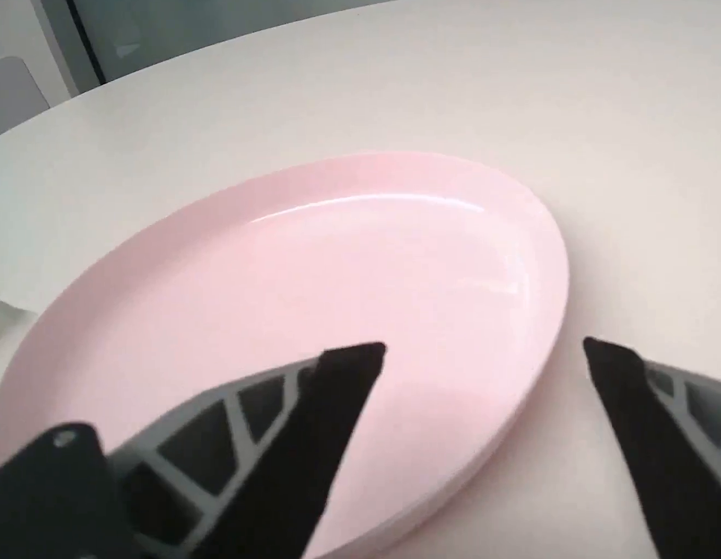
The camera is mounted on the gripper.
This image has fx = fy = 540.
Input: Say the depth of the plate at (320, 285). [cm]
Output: 20.5 cm.
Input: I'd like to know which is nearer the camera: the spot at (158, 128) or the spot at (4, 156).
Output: The spot at (158, 128).
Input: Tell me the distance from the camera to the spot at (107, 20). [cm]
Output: 112.8 cm.
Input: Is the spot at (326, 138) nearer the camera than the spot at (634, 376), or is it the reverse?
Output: The spot at (634, 376).
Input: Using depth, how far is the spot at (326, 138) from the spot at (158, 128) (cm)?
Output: 18.7 cm.
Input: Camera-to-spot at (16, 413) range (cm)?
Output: 17.4 cm.
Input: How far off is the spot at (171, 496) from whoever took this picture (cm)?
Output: 7.7 cm.
